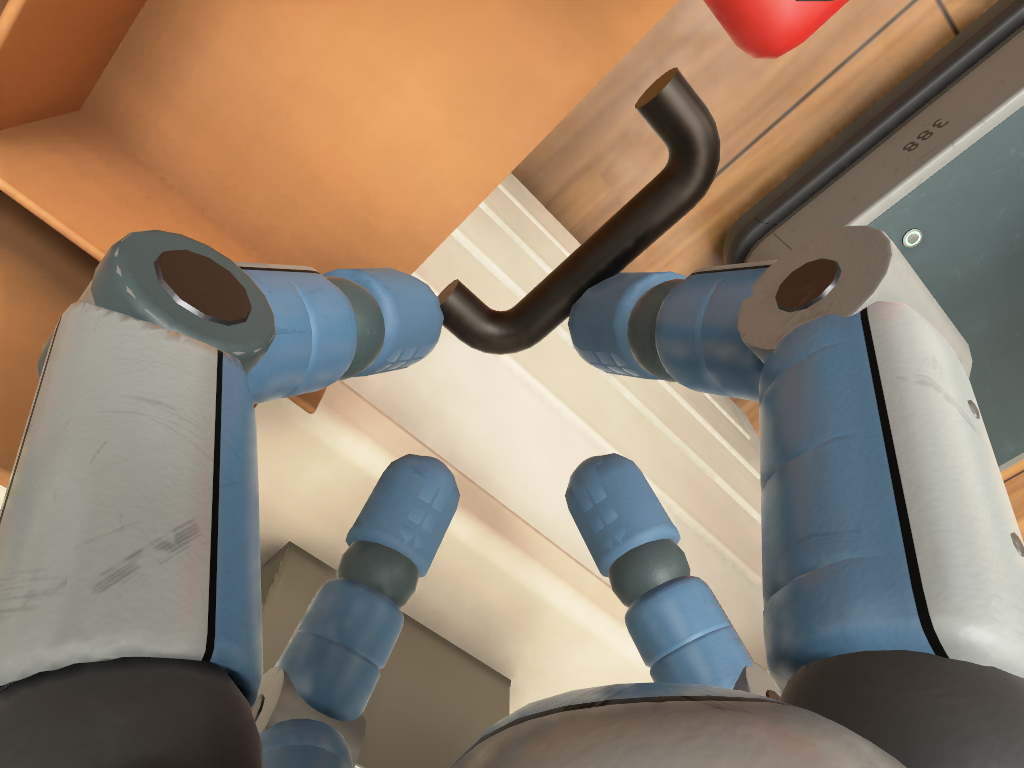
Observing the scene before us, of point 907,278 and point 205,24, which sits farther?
point 205,24

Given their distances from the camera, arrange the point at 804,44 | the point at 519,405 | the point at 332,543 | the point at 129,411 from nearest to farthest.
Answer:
the point at 129,411 < the point at 332,543 < the point at 519,405 < the point at 804,44

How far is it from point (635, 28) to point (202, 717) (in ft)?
0.466

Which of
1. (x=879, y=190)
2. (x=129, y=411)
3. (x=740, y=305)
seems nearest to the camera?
(x=129, y=411)

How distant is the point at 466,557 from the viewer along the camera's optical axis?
0.231 metres

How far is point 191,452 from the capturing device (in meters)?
0.063

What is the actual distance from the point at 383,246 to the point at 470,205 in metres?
0.024

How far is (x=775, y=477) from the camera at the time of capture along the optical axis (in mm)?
68

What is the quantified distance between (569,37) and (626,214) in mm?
41

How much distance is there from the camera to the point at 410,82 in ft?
0.465

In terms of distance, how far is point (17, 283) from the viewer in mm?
121

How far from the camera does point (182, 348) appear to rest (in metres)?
0.071

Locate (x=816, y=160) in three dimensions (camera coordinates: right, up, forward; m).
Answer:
(0.405, 0.298, 0.858)

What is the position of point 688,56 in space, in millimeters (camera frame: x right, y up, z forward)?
(231, 429, 845)

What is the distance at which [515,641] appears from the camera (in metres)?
0.254

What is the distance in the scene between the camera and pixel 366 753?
0.645 feet

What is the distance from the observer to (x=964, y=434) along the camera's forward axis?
6.1cm

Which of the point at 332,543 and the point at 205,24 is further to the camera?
the point at 332,543

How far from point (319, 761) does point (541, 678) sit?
0.166 meters

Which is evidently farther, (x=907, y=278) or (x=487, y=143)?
(x=487, y=143)

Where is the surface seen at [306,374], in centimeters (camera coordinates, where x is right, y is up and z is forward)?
(-3.2, 0.1, 10.1)

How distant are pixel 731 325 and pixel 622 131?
2.881ft

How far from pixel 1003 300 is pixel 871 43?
37.1cm
